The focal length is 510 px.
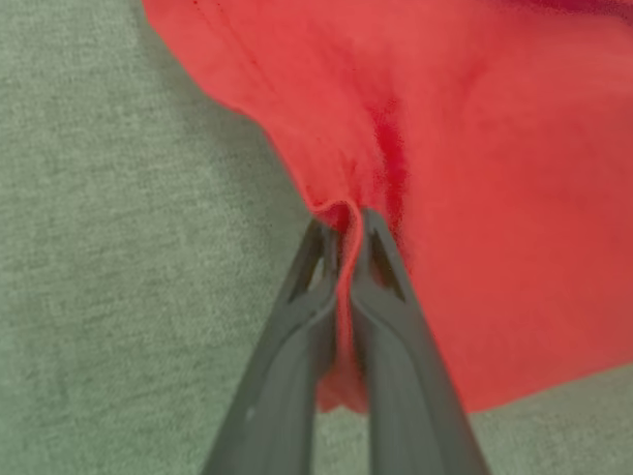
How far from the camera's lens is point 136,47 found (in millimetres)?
143

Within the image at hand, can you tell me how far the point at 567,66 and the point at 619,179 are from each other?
0.039 meters

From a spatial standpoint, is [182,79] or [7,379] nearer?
[7,379]

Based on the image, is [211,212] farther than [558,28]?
No

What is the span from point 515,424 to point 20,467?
126mm

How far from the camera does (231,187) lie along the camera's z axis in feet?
0.453

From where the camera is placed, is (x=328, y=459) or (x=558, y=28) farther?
(x=558, y=28)

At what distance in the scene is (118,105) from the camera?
138mm

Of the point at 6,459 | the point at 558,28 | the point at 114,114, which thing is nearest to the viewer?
the point at 6,459

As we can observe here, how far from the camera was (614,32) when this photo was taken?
0.161 metres

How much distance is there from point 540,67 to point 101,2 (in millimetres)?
134

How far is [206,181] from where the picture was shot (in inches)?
5.40

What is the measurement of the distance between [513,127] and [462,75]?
0.021m

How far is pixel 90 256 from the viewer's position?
0.128 metres

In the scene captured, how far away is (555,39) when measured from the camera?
15.7cm

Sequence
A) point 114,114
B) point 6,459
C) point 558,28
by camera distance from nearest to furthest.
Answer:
point 6,459 < point 114,114 < point 558,28

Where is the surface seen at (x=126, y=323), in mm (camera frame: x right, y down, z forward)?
(-46, 21, 126)

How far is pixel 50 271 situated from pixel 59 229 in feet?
0.035

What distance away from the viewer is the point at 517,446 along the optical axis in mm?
141

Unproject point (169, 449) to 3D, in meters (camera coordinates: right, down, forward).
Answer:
(-0.035, 0.051, 0.123)

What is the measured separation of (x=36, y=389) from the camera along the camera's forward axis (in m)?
0.120

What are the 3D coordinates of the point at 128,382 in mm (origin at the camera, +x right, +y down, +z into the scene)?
(-45, 35, 124)

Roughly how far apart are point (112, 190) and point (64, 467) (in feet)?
0.218
